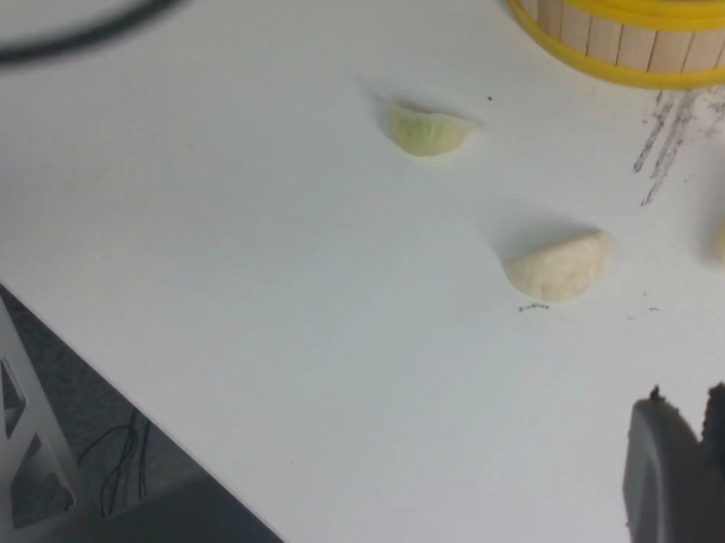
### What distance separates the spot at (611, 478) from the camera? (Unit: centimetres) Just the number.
33.7

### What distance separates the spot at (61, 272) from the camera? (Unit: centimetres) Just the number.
46.2

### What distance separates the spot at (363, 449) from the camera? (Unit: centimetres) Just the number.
37.5

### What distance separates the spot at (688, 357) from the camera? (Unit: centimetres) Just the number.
34.7

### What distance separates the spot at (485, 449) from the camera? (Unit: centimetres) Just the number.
35.8

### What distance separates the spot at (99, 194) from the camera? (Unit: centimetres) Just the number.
47.5

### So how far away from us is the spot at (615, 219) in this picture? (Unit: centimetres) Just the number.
38.1

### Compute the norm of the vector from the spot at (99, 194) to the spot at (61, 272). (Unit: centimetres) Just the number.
5.7

